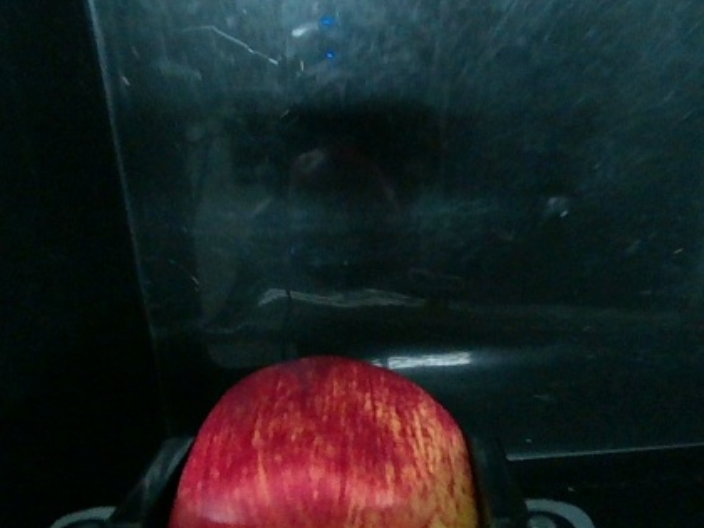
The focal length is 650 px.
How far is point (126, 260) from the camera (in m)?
0.223
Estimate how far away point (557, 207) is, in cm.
23.3
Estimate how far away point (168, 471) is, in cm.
13.9
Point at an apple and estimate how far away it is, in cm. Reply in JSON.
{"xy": [326, 500], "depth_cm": 11.5}
